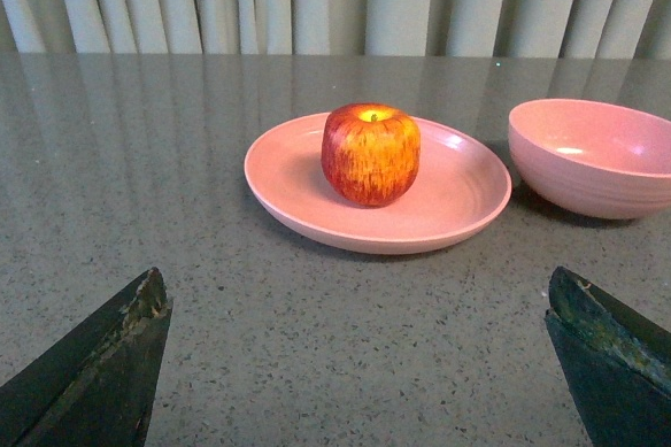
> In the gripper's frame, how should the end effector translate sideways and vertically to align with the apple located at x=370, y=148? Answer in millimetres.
right by 32; down by 63
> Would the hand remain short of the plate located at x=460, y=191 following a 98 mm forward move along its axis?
Yes
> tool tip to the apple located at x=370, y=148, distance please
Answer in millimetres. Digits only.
202
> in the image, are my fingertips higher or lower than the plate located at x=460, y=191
Lower
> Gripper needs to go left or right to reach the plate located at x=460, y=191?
right
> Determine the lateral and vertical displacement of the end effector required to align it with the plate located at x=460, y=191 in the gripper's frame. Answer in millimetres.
right by 108; down by 115
